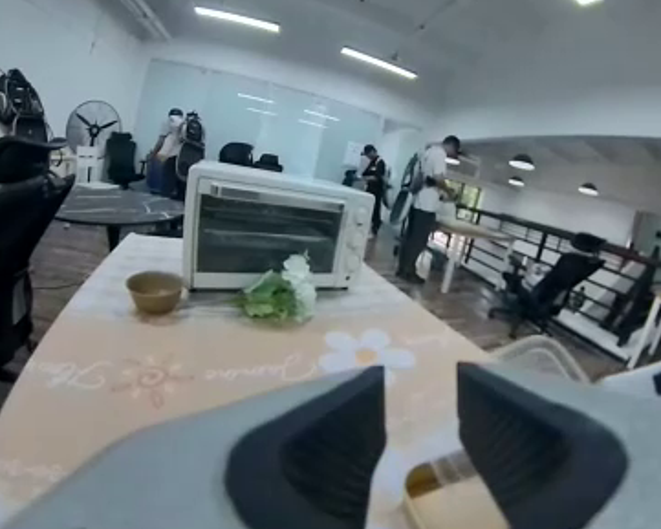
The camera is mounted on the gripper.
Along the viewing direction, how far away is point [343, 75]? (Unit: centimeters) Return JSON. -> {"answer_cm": 422.4}
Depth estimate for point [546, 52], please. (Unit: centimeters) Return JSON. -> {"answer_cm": 216.9}
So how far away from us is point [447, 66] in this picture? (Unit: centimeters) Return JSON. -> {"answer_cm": 398.0}
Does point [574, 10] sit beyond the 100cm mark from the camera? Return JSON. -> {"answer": true}
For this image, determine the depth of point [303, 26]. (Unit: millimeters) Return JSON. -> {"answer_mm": 3831}
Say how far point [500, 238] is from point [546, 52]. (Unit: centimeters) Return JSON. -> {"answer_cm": 263.5}
